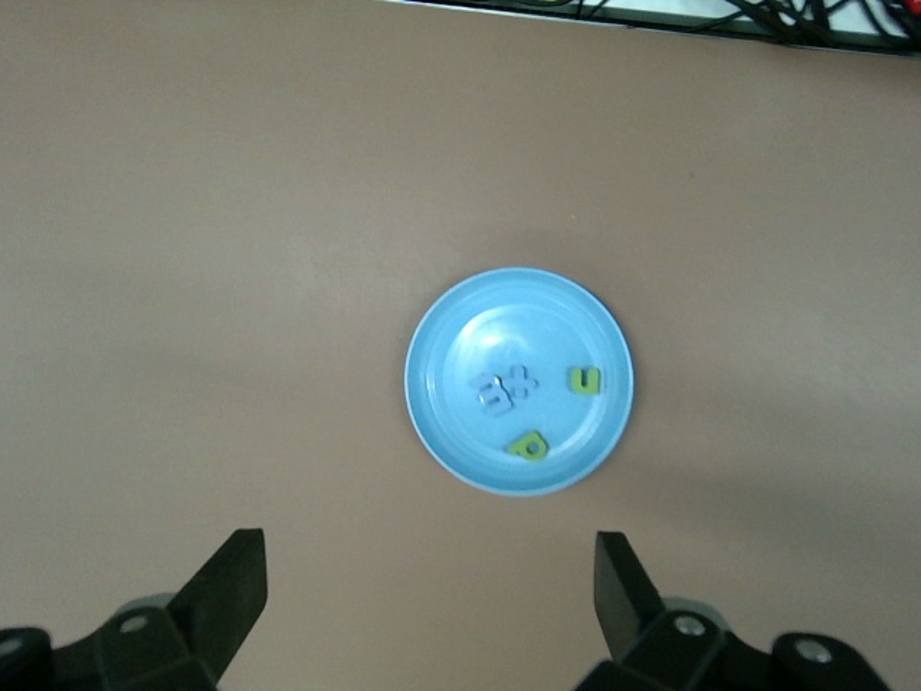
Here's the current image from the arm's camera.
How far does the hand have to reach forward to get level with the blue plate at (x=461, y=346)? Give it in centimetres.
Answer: 35.3 centimetres
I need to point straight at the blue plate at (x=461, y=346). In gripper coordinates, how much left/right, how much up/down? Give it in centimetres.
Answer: 0.6 centimetres right, then 3.6 centimetres up
